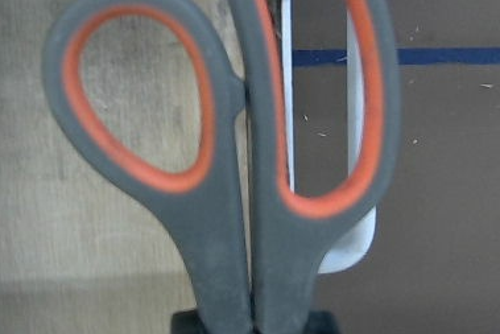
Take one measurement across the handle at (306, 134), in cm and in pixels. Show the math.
Real span ≈ 3.6 cm
Endpoints: (252, 139), (399, 126)
Apparent span = √((399 - 252)² + (139 - 126)²) = 148 px
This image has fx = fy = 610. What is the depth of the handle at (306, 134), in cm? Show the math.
Depth = focal length × real span / apparent span = 610 × 3.6 / 148 = 14.8 cm
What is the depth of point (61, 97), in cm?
13.9
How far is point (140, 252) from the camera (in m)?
0.26
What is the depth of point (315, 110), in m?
0.37
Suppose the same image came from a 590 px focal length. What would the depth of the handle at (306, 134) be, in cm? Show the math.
Depth = focal length × real span / apparent span = 590 × 3.6 / 148 = 14.4 cm
